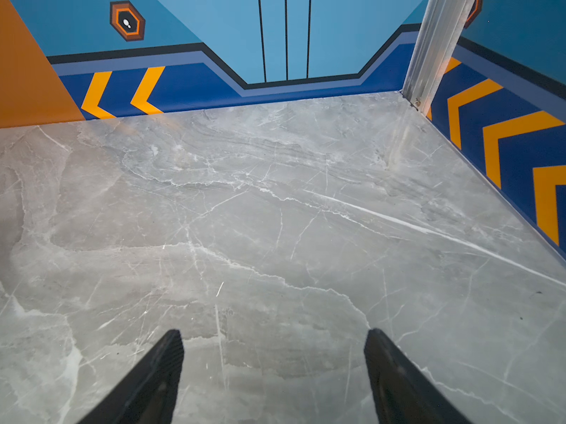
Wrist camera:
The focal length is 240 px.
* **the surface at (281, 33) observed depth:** 0.357 m
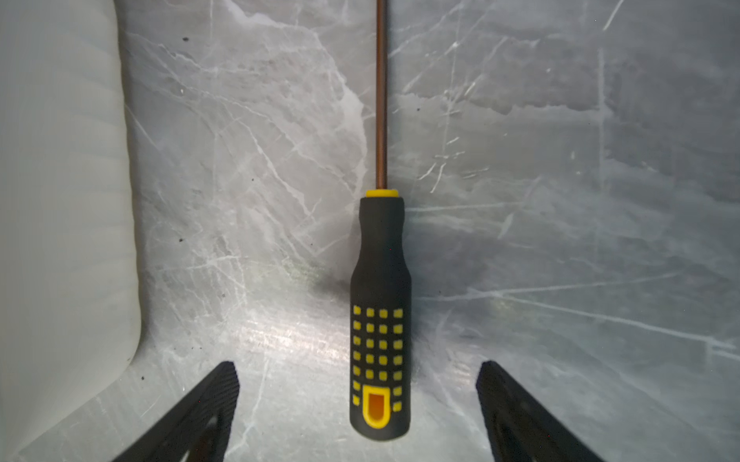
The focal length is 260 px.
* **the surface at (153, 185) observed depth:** 0.139 m
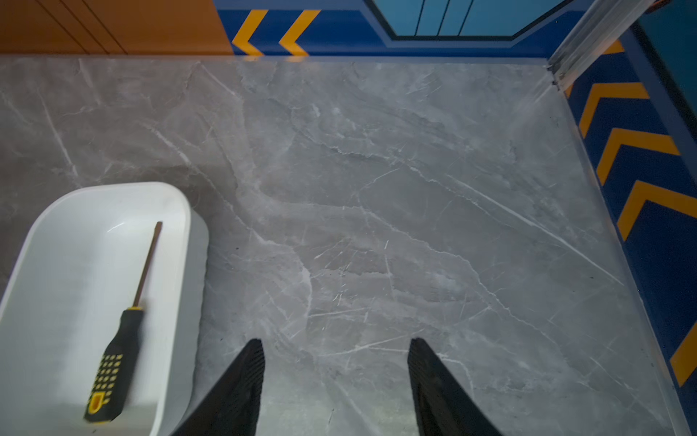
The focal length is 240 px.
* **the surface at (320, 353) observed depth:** 0.265 m
